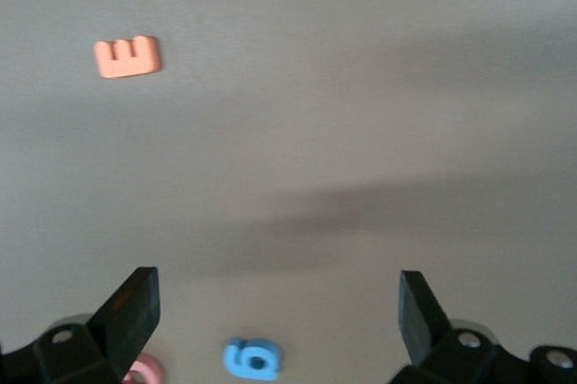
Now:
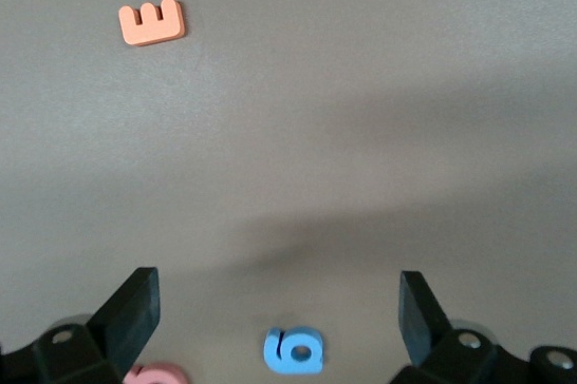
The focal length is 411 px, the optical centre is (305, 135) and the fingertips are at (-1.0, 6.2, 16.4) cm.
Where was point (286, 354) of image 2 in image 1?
[245, 362]
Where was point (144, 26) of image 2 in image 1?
[118, 62]
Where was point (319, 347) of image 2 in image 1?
[274, 359]
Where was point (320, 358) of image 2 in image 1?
[275, 368]
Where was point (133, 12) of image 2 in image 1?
[108, 47]
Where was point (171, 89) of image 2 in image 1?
[146, 118]
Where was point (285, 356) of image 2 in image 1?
[244, 363]
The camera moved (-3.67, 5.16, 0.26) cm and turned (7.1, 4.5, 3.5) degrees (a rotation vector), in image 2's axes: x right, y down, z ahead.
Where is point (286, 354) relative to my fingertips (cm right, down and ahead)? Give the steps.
Match in image 1: (245, 362)
Lens distortion: small
With the camera's turn undone = (245, 362) rotated by (-7.1, -4.5, -3.5) degrees = (222, 442)
Parallax in y = 442 − 354 = 88 px
Pixels from centre = 442 − 135 = 307 px
Depth = (focal length × move down − pixels from centre × move ahead) ÷ parallax = (411 × 5.16 − 307 × 0.26) ÷ 88 = (2120.76 − 79.82) ÷ 88 = 2040.94 ÷ 88 = 23.2 cm
Right of the camera = (x − centre x) × depth ÷ focal length = (286 − 305) × 23.2 ÷ 411 = -1.1 cm
Down from the camera = (y − centre y) × depth ÷ focal length = (354 − 135) × 23.2 ÷ 411 = 12.4 cm
From the fingertips = (right, down, depth) − fingertips = (-1.1, 12.4, 23.2) − (-1.0, 6.2, 16.4) = (-0.1, 6.2, 6.8) cm
Between the fingers? no
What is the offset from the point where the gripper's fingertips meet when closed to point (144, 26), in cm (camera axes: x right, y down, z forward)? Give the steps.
Match in image 1: (118, 62)
Lens distortion: small
With the camera's turn undone = (118, 62) rotated by (-7.1, -4.5, -3.5) degrees = (77, 125)
Parallax in y = 125 − 26 = 99 px
Pixels from centre = 125 − 135 = -10 px
Depth = (focal length × move down − pixels from centre × move ahead) ÷ parallax = (411 × 5.16 − (-10) × 0.26) ÷ 99 = (2120.76 − (-2.6)) ÷ 99 = 2123.36 ÷ 99 = 21.4 cm
Right of the camera = (x − centre x) × depth ÷ focal length = (144 − 305) × 21.4 ÷ 411 = -8.4 cm
Down from the camera = (y − centre y) × depth ÷ focal length = (26 − 135) × 21.4 ÷ 411 = -5.7 cm
From the fingertips = (right, down, depth) − fingertips = (-8.4, -5.7, 21.4) − (-1.0, 6.2, 16.4) = (-7.4, -11.9, 5.0) cm
Between the fingers? no
